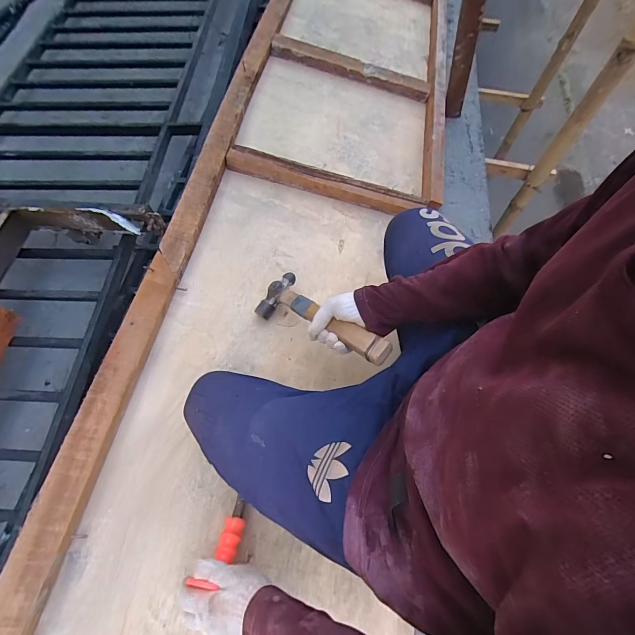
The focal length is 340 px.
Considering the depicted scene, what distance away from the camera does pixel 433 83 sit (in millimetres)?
1057

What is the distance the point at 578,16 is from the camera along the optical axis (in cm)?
146.7

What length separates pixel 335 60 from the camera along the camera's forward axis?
1.029m

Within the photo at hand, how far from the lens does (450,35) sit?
1.207 metres

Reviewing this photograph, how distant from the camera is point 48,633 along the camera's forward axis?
0.453 metres

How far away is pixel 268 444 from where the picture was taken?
0.434m

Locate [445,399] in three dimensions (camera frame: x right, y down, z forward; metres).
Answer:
(0.111, 0.071, 0.296)

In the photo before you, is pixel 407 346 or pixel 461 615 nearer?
pixel 461 615

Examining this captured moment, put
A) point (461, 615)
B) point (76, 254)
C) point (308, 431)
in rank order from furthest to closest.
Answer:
point (76, 254) > point (308, 431) > point (461, 615)

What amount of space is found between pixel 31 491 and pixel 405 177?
3.473 feet

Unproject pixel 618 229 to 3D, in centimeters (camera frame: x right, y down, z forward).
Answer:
(17.4, -5.1, 19.8)

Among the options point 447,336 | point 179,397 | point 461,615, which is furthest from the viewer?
point 179,397

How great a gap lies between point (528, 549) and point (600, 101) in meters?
1.555

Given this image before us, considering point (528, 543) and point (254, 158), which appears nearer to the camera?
point (528, 543)

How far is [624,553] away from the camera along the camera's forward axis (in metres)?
0.118

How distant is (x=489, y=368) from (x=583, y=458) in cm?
11.7

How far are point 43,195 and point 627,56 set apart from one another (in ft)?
5.772

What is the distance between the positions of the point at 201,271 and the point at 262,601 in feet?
1.845

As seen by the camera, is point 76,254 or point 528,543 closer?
point 528,543

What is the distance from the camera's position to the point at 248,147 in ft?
2.762

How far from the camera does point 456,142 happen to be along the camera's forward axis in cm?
105.4

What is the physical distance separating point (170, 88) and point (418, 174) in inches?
31.68

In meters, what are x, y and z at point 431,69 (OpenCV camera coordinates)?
(0.363, -0.792, 1.088)
